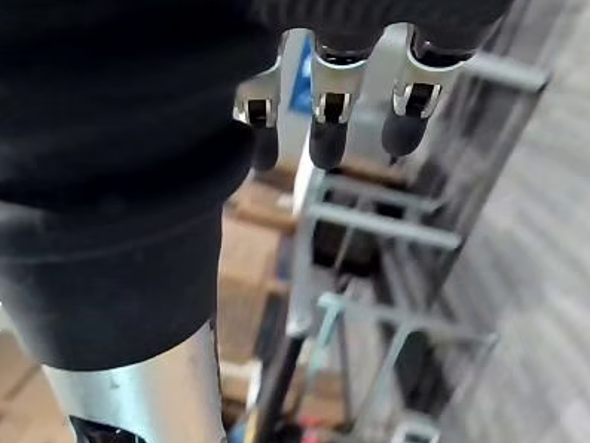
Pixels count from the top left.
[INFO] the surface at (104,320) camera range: 8.4 centimeters.
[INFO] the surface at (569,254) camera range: 118.1 centimeters.
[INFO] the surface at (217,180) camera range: 7.6 centimeters.
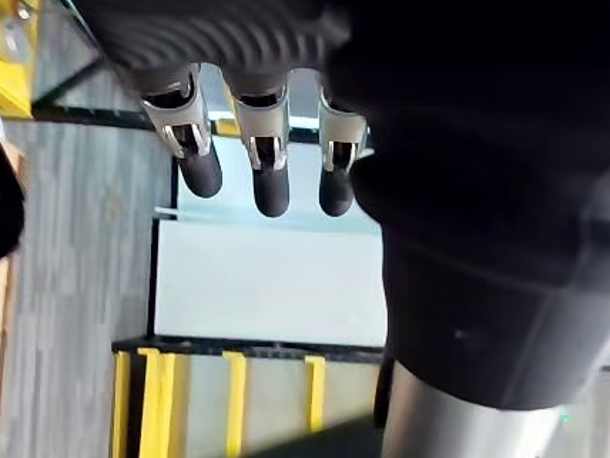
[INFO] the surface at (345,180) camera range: 18.0 centimeters.
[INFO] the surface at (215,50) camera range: 9.2 centimeters.
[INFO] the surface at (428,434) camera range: 8.7 centimeters.
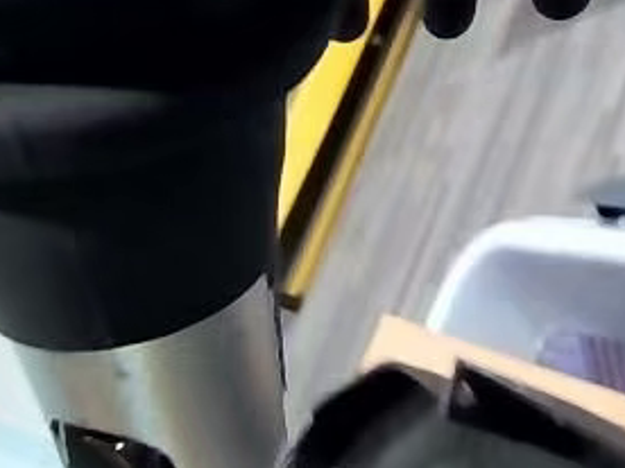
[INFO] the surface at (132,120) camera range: 5.6 centimeters.
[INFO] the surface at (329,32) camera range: 7.4 centimeters.
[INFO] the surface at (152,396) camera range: 8.1 centimeters.
